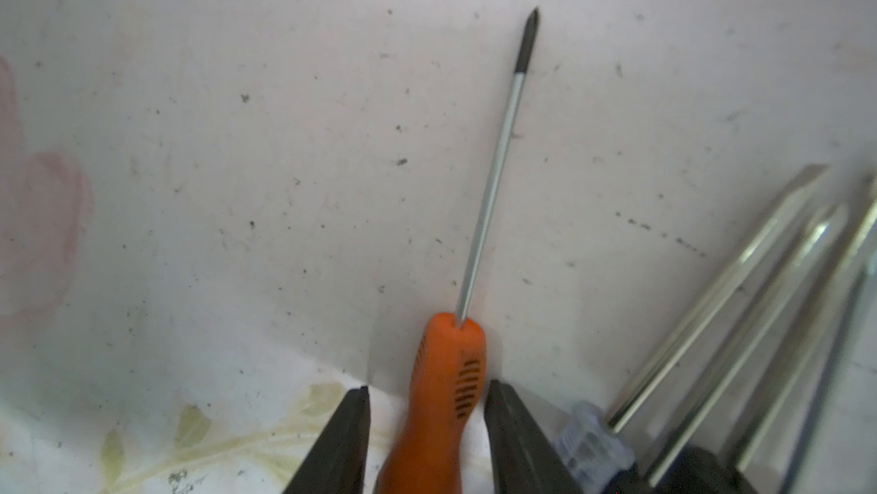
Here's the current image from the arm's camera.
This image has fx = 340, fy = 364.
Give the fingertip-relative position of the orange screwdriver @ (443, 389), gripper frame.
0.4 centimetres right, 1.2 centimetres up and 0.3 centimetres back
